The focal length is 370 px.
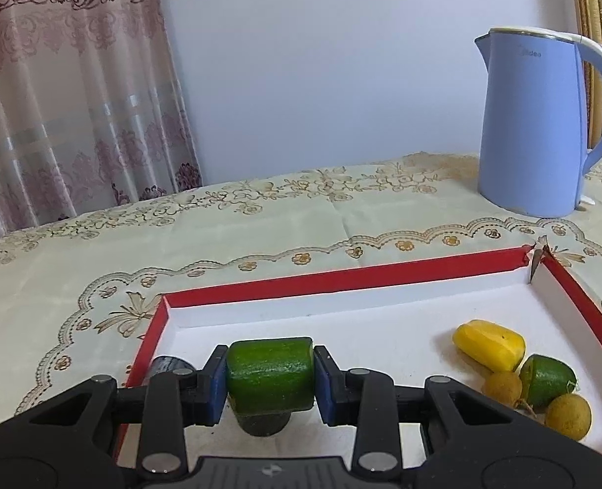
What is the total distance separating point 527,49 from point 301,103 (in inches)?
32.35

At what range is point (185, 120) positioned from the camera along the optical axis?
1.203m

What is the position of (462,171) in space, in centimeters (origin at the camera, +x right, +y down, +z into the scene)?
(25.1, -11.5, 52.5)

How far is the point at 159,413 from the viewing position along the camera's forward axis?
0.233 ft

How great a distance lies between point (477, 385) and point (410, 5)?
0.977 meters

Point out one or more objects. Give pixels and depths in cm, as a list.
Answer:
- blue electric kettle (535, 125): 35.2 cm
- green cucumber chunk (270, 374): 12.4 cm
- curtain (3, 86): 62.1 cm
- yellow fruit (488, 343): 19.7 cm
- red tray (343, 278): 27.1 cm
- green fruit (548, 379): 16.6 cm

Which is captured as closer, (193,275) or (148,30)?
(193,275)

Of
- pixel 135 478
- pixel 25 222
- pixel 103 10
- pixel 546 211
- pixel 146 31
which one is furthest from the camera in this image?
pixel 146 31

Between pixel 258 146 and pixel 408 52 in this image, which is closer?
pixel 408 52

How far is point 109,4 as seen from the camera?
0.836 metres

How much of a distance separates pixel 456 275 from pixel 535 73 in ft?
0.885

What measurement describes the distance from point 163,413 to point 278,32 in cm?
112.0

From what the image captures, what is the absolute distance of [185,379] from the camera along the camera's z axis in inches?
3.67

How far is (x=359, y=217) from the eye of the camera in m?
0.418

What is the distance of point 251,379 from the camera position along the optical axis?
123mm

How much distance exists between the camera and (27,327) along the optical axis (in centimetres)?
29.8

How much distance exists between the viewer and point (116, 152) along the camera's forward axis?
3.283 ft

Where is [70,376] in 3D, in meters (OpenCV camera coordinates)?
(-0.182, 0.104, 0.238)
